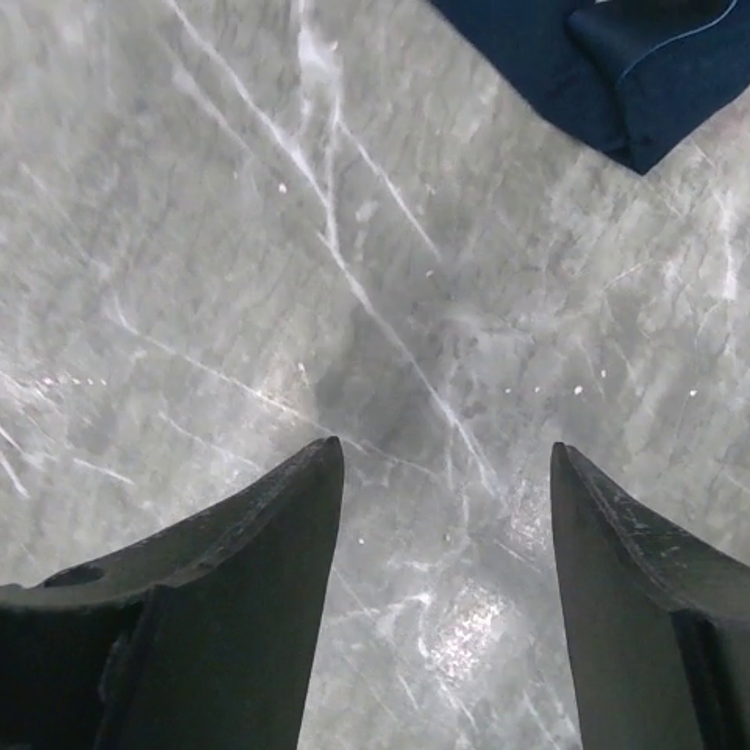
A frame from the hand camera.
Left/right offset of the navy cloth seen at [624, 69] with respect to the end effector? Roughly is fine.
5 cm to the right

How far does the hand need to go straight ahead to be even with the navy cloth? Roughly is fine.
roughly 13 cm

